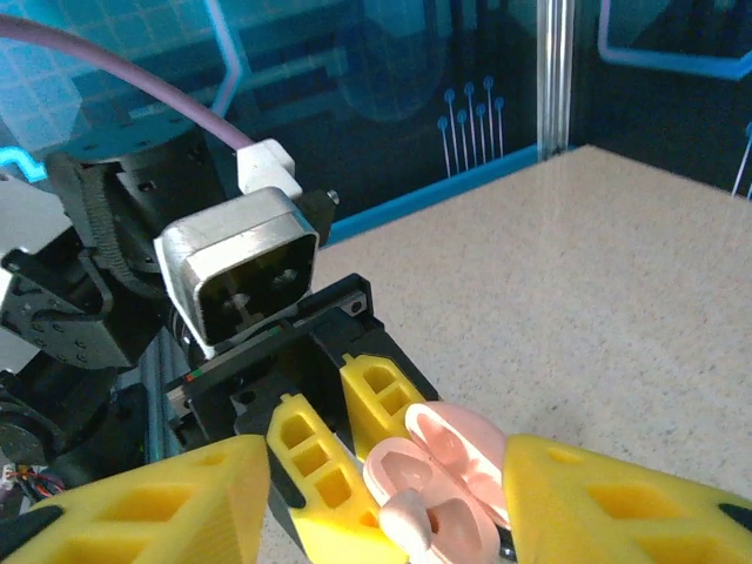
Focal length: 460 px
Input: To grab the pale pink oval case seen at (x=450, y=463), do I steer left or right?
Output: right
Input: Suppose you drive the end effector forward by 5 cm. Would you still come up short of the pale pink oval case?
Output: no
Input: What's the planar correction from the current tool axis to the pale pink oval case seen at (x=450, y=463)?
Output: 2.2 cm right, 4.4 cm down
